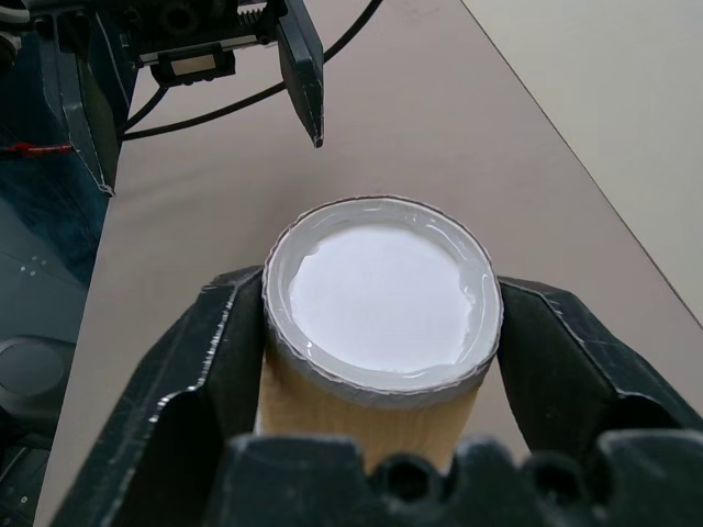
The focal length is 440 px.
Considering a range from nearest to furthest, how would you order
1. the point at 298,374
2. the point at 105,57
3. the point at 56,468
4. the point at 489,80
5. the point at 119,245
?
the point at 298,374 → the point at 105,57 → the point at 56,468 → the point at 119,245 → the point at 489,80

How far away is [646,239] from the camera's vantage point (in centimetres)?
29.7

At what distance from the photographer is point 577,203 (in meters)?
0.320

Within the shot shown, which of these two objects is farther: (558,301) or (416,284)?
(416,284)

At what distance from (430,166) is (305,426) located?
0.287 metres

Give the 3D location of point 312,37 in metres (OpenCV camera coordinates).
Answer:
(-0.013, -0.086, 0.168)

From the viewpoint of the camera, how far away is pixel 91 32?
0.477 ft

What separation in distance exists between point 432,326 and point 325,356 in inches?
0.92

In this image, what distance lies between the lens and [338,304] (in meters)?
0.095

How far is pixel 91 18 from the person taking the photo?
14.6 centimetres

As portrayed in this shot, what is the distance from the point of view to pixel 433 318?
9.3cm

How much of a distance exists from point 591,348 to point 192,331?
2.41 inches

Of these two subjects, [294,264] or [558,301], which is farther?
[294,264]

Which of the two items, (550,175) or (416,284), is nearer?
(416,284)

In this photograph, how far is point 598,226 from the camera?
1.005 ft

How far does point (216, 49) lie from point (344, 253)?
125 mm

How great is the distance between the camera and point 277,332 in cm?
8.8

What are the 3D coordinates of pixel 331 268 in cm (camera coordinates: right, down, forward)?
(-0.4, 0.2, 10.2)

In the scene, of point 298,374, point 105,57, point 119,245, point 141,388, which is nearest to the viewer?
point 141,388

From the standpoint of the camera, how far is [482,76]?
42.6 centimetres

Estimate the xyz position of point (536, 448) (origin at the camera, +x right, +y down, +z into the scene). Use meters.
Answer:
(0.036, 0.035, 0.081)

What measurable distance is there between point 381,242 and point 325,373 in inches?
1.52
